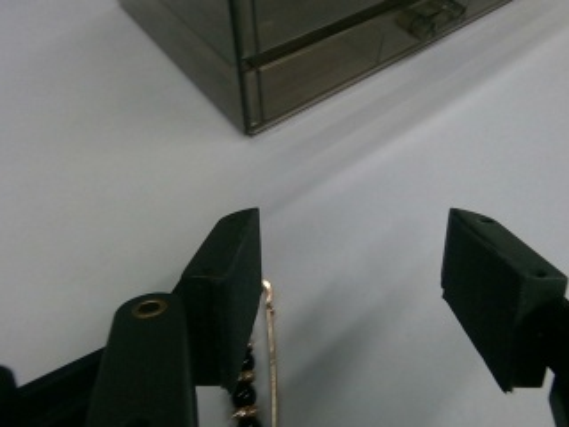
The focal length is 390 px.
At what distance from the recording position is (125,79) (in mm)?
200

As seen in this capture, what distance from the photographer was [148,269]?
14.7cm

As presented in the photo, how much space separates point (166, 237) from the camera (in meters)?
0.154

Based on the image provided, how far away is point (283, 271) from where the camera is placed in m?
0.147

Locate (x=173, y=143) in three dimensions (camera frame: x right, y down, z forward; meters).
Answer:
(-0.049, -0.032, 0.178)

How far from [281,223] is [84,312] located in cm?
7.6

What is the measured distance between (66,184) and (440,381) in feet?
0.533

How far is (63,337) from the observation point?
135 millimetres

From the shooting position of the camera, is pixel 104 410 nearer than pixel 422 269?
Yes

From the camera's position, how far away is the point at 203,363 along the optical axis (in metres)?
0.073

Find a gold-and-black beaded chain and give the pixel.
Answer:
(246,394)

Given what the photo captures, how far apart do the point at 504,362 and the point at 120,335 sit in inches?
2.77

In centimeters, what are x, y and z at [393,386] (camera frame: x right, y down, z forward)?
(3.6, 5.7, 12.4)

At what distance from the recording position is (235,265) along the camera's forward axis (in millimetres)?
77

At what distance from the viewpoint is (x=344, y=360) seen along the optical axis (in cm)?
12.9

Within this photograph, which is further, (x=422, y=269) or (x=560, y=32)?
(x=560, y=32)

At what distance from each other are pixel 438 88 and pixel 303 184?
98 mm

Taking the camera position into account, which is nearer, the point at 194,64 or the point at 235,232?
the point at 235,232
